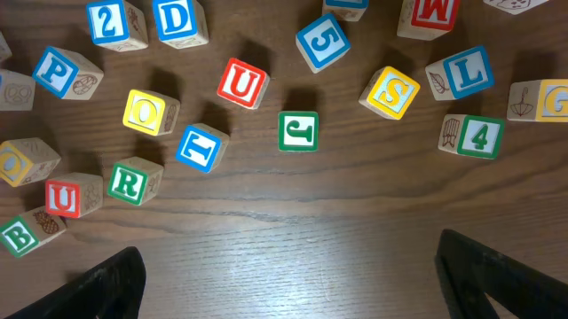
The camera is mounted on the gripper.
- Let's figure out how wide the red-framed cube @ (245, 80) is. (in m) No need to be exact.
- Just about 0.03m.
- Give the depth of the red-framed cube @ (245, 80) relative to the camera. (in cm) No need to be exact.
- The red-framed cube @ (245, 80) sits about 22cm away.
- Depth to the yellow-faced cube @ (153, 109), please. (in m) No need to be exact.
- The depth is 0.22m.
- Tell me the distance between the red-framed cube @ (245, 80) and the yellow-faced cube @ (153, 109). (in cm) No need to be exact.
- About 8cm.
